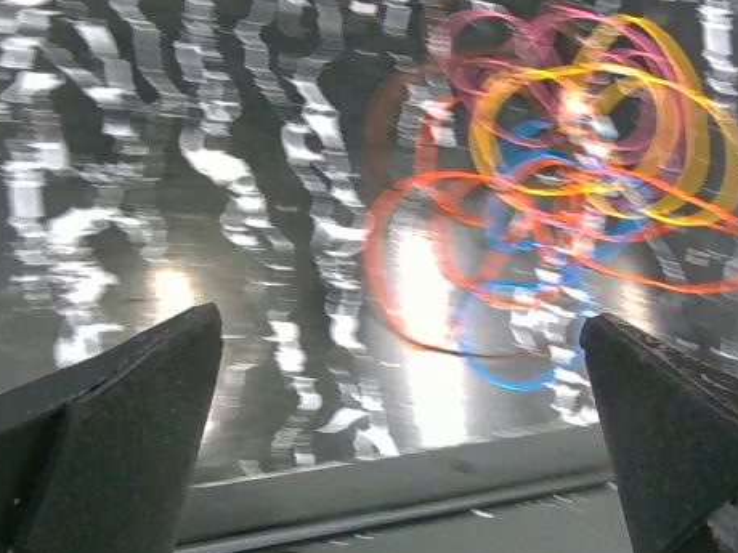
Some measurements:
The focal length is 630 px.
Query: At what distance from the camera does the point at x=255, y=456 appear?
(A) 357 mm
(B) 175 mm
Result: (A) 357 mm
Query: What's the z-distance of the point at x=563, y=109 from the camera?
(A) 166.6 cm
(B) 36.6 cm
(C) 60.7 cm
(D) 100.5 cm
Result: (B) 36.6 cm
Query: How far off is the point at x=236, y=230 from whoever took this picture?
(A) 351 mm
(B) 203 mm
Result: (A) 351 mm
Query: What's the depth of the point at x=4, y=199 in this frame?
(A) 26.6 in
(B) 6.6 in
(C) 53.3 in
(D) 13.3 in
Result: (D) 13.3 in
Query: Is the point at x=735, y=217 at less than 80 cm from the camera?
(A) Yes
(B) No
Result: (A) Yes
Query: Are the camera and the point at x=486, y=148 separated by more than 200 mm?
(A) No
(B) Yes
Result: (B) Yes
